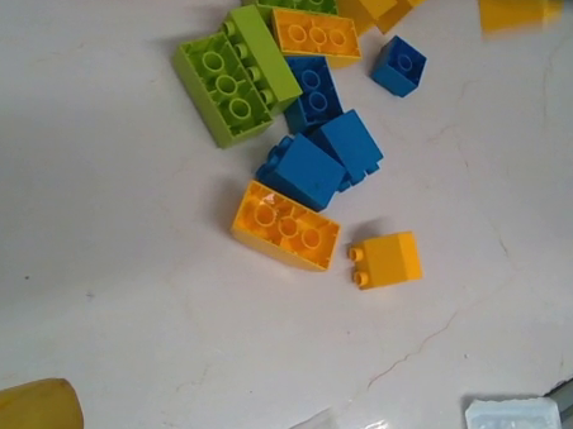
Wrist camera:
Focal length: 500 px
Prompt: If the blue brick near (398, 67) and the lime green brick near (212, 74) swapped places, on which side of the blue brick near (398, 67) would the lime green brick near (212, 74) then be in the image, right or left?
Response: Right.

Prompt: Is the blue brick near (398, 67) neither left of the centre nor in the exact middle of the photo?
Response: Yes.

